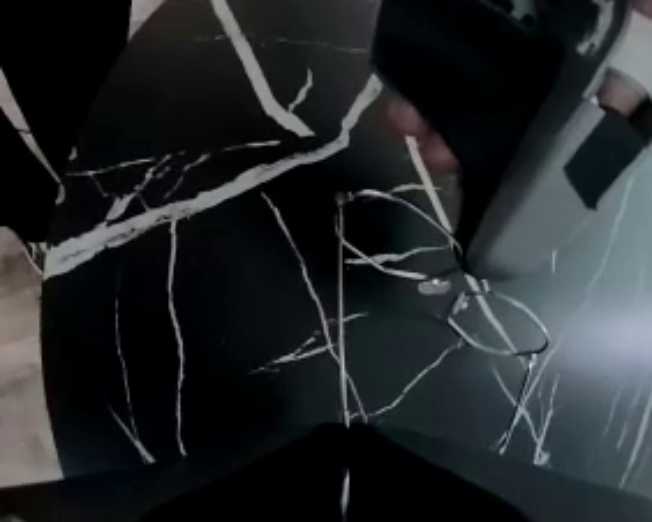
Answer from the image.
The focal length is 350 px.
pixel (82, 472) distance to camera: 10 cm
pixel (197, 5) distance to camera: 16 cm
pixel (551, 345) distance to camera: 21 cm
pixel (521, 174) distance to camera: 10 cm
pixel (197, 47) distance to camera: 15 cm
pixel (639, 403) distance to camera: 26 cm
